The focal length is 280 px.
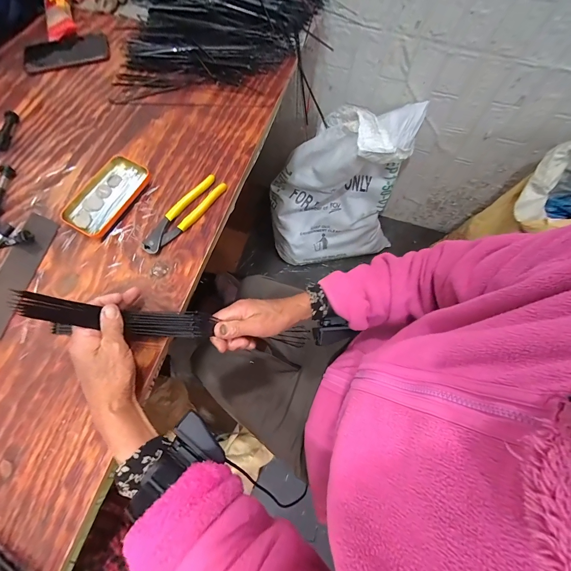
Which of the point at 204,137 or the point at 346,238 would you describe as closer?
the point at 204,137

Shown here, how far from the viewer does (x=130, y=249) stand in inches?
17.79

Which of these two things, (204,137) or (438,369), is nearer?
(438,369)

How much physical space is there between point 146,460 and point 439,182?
1254 mm

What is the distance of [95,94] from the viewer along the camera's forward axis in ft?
1.891

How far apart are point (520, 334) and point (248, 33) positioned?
2.374 feet

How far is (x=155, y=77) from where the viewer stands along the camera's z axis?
23.12 inches

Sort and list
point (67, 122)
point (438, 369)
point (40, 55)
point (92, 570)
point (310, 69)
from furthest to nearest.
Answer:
point (310, 69) > point (40, 55) > point (67, 122) > point (92, 570) > point (438, 369)

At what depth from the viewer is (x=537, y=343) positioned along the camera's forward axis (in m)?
0.180

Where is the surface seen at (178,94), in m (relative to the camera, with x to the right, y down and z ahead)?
(-0.215, -0.383, 0.569)

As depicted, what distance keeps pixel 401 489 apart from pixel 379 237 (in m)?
1.166

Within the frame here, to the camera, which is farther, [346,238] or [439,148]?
[346,238]

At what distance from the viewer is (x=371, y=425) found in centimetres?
26.5

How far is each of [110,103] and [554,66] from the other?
39.92 inches

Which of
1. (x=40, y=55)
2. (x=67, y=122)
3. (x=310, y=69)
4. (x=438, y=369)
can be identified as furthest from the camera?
(x=310, y=69)

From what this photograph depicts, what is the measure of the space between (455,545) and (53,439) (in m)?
0.447

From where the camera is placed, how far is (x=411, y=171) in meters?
1.093

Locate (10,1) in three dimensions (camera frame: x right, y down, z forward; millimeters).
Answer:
(-586, -606, 605)

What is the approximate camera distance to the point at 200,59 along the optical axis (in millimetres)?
563

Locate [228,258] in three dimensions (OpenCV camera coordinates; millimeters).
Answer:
(-259, -124, 1293)

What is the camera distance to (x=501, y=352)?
19.7 centimetres

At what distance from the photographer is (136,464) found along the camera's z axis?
0.286 metres

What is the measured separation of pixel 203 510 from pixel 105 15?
0.997m
